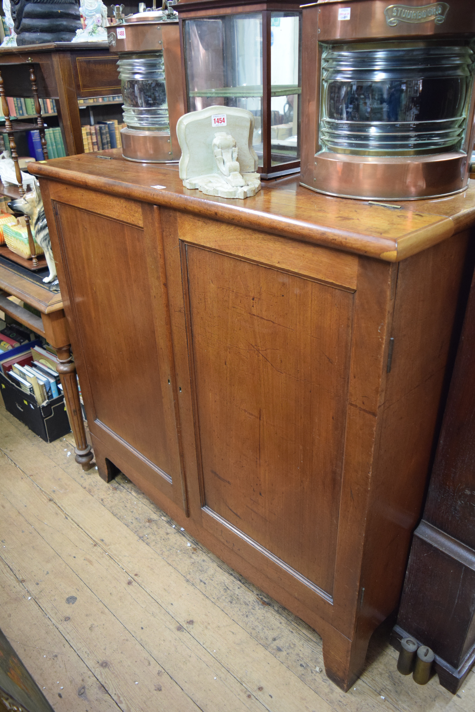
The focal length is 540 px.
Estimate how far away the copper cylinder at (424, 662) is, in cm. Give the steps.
Edge pixels: (427, 646), (419, 684)
Physical size ≈ 9.4 cm
Size in the image = √((427 - 419)² + (684 - 646)²) = 39 px
Depth = focal length · physical size / size in the image = 540 · 9.4 / 39 = 130.2 cm
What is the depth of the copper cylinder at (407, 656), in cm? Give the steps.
Edge pixels: (410, 637), (404, 674)
Physical size ≈ 9.5 cm
Size in the image = √((410 - 404)² + (674 - 637)²) = 37 px
Depth = focal length · physical size / size in the image = 540 · 9.5 / 37 = 138.6 cm
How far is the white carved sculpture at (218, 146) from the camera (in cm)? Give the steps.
Edge pixels: (218, 105), (218, 196)
Physical size ≈ 18.9 cm
Size in the image = 196 - 105 = 91 px
Depth = focal length · physical size / size in the image = 540 · 18.9 / 91 = 112.2 cm
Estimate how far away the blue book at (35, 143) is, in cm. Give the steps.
Edge pixels: (31, 130), (37, 160)
Physical size ≈ 19.6 cm
Size in the image = √((37 - 31)² + (160 - 130)²) = 31 px
Depth = focal length · physical size / size in the image = 540 · 19.6 / 31 = 341.4 cm
